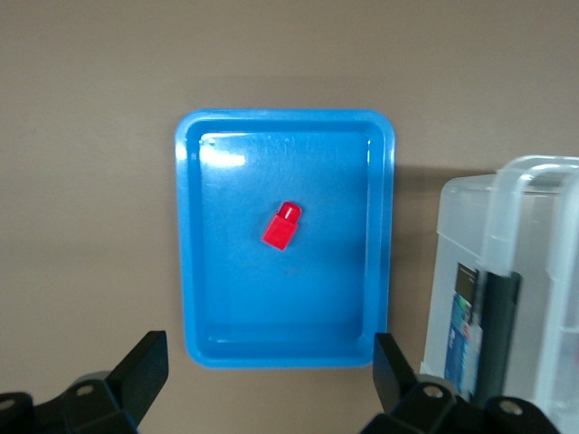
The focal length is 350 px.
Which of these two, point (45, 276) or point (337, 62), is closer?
point (337, 62)

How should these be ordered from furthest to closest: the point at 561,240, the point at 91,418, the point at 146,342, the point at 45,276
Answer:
1. the point at 45,276
2. the point at 561,240
3. the point at 146,342
4. the point at 91,418

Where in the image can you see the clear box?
(534, 208)

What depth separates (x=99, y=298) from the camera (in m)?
0.473

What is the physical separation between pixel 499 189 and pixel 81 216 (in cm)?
48.1

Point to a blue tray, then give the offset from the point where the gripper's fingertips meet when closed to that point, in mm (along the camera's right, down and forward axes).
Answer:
(192,272), offset (-118, 4, 286)

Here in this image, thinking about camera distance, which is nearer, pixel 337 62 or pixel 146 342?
pixel 146 342

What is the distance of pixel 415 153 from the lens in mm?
457

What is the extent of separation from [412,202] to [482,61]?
19.7 centimetres

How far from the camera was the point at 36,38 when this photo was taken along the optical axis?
16.52 inches

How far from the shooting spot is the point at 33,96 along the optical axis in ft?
1.410

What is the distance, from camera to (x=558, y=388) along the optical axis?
35.9 cm

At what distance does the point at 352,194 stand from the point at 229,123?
7.11 inches

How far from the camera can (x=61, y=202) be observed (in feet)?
1.480

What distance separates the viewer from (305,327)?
48.8 centimetres

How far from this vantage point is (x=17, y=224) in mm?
453

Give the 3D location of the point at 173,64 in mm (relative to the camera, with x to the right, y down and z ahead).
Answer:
(-147, -193, 430)

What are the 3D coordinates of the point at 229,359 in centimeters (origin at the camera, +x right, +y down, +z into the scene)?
(-8.4, 18.5, 46.5)

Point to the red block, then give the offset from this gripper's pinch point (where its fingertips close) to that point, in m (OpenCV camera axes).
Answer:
(282, 225), offset (-0.002, -0.056, 0.271)

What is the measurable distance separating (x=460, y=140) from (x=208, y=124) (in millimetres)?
323
